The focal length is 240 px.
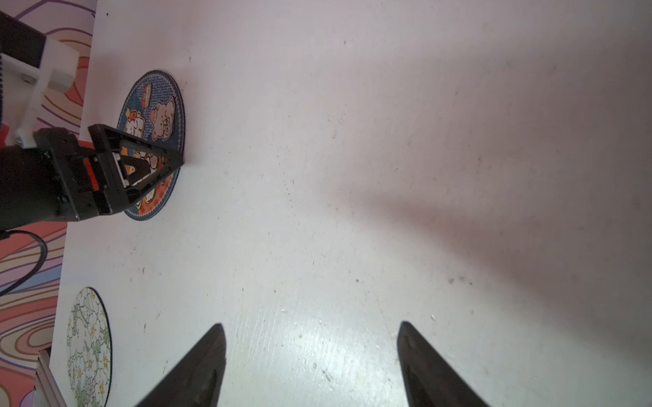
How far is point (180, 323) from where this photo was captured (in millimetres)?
243

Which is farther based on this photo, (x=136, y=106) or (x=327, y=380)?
(x=136, y=106)

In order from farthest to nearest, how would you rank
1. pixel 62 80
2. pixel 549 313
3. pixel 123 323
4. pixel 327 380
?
1. pixel 123 323
2. pixel 62 80
3. pixel 327 380
4. pixel 549 313

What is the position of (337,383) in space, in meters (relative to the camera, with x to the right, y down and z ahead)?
(0.007, 0.112, 0.160)

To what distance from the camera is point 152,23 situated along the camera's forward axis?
31.9 centimetres

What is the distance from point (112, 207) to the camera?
0.19m

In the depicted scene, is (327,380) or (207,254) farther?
(207,254)

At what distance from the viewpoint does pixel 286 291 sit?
0.18 metres

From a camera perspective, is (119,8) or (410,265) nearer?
(410,265)

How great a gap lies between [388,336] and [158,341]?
0.27 m

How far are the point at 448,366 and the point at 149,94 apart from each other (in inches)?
15.75

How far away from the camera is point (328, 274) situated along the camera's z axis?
0.552 feet

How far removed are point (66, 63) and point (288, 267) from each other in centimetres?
26.0

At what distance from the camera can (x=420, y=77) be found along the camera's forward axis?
0.15 metres

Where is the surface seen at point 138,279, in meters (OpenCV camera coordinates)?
(-0.239, 0.091, 0.290)

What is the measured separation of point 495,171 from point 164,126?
0.33 meters

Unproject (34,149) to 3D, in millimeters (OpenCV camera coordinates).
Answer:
(-231, -40, 174)

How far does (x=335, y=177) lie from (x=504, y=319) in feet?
0.39

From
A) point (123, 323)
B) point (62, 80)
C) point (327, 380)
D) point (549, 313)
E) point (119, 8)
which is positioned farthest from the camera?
point (119, 8)

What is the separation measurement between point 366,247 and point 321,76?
4.93 inches

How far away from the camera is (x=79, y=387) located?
0.35 metres

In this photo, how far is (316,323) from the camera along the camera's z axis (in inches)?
6.70

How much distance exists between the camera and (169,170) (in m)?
0.25
